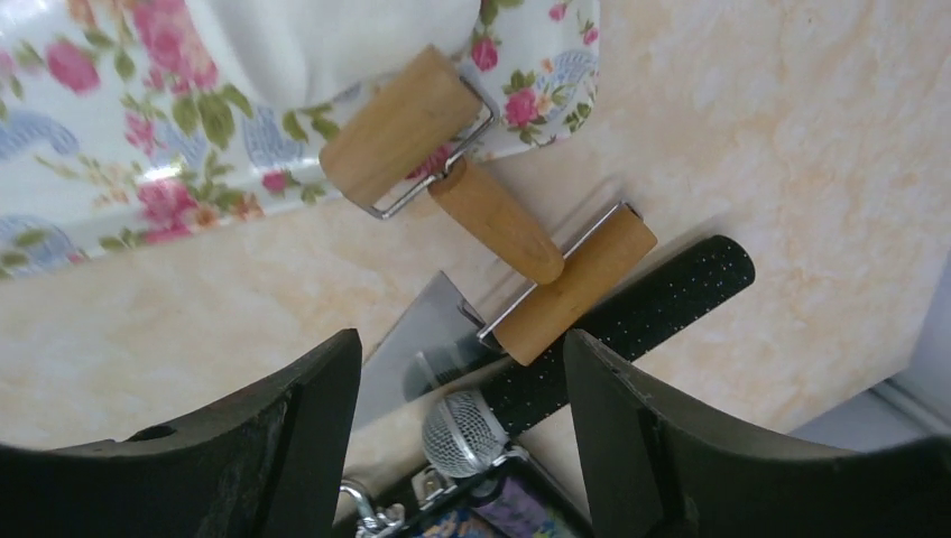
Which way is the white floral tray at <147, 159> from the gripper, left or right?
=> Pretty sure it's left.
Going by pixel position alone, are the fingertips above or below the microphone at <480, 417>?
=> The fingertips appear above the microphone at <480, 417> in the picture.
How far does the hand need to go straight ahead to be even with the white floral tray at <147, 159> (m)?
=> Approx. 0.078 m.
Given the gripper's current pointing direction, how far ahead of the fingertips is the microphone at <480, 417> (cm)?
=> About 3.9 cm.
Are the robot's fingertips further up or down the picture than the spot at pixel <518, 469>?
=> In the picture, the robot's fingertips appear further up.
